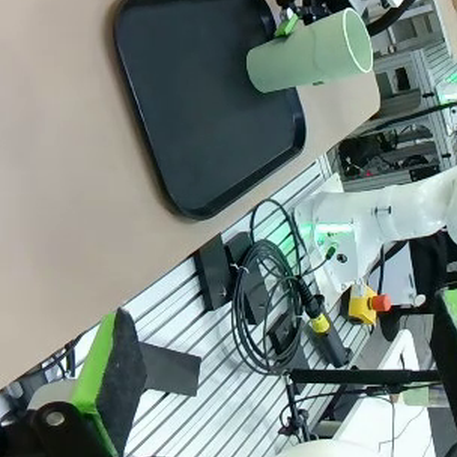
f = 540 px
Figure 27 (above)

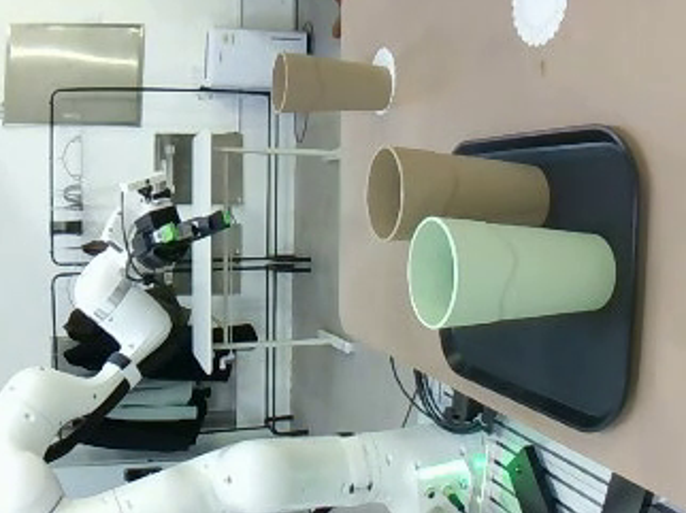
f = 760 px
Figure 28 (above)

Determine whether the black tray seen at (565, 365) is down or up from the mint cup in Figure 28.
down

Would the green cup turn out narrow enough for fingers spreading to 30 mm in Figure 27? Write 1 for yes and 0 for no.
0

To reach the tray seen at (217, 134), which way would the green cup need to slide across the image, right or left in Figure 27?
left

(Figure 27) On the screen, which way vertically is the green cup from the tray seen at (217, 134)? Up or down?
up

